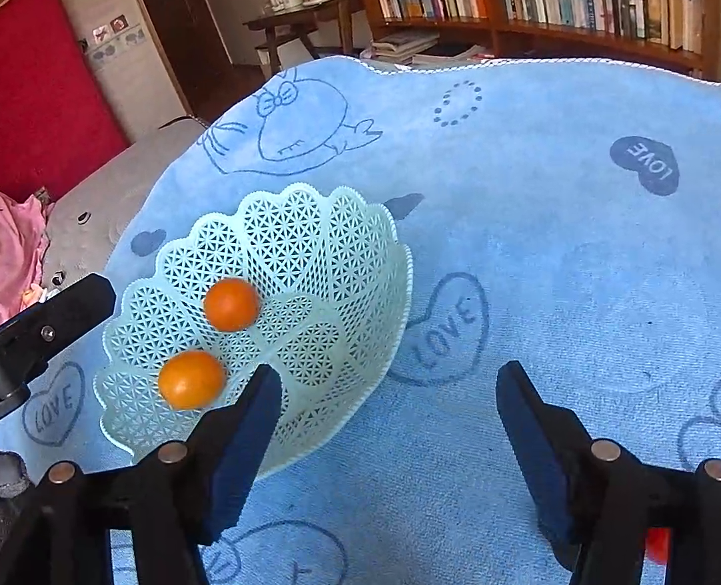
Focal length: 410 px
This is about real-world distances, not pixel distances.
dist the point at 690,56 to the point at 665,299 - 43.9 inches
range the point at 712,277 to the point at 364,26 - 88.4 inches
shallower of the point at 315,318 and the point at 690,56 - The point at 315,318
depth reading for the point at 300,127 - 16.1 inches
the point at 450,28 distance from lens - 56.8 inches
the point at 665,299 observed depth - 7.7 inches
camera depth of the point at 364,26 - 74.8 inches
